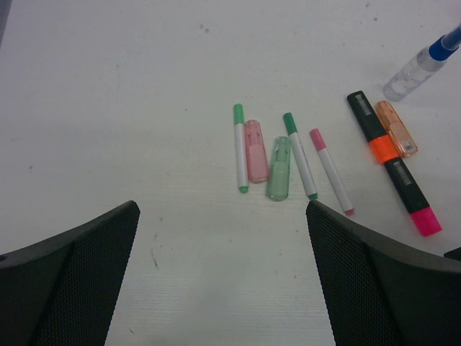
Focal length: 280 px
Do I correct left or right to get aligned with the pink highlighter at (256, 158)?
Right.

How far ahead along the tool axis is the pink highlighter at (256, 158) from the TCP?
17.9cm.

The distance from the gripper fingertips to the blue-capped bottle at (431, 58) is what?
32.6cm.

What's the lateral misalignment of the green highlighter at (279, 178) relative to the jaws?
6.6cm to the right.

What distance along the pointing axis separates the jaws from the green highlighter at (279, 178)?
15.7cm.

